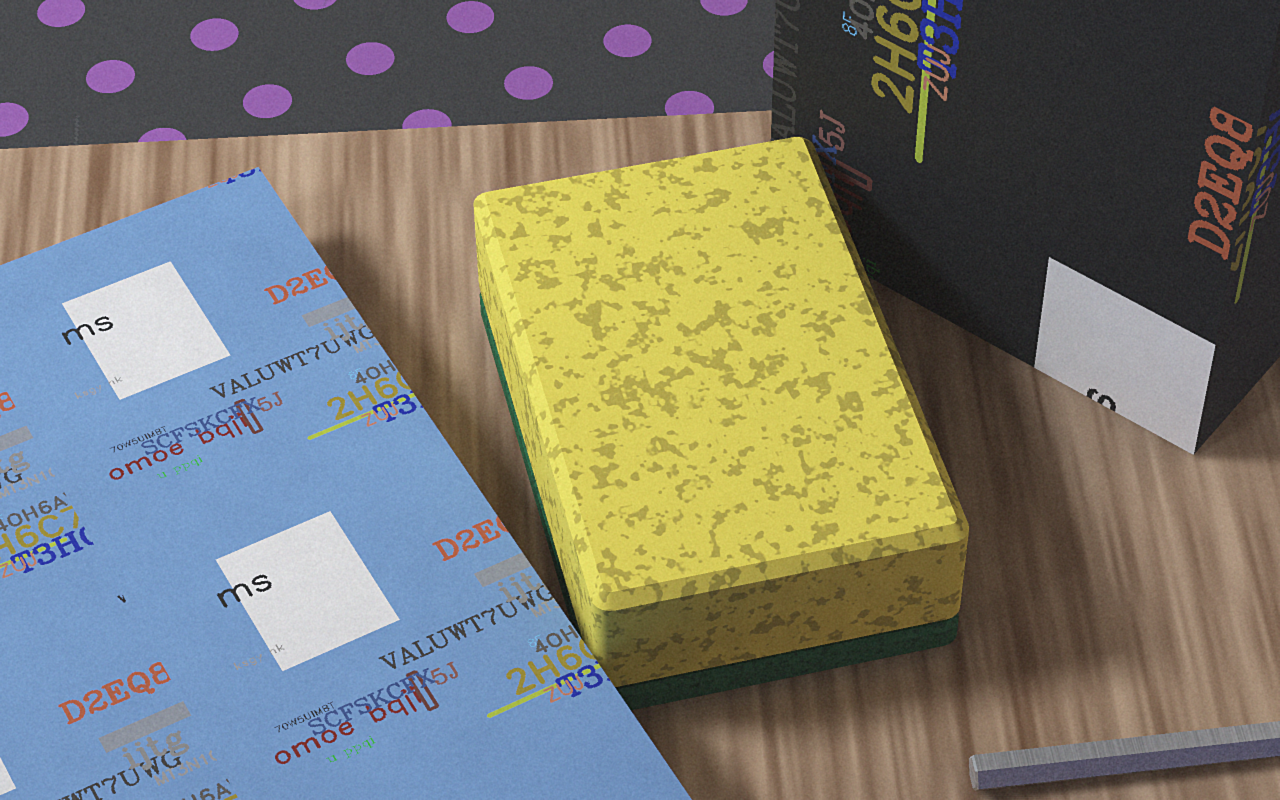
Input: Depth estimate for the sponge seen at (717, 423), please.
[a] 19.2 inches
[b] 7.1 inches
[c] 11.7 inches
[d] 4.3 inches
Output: [a]
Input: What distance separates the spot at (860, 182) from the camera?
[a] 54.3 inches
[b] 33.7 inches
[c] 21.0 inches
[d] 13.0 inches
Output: [c]
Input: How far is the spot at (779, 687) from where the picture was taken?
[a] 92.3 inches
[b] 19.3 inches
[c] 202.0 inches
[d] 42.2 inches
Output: [b]
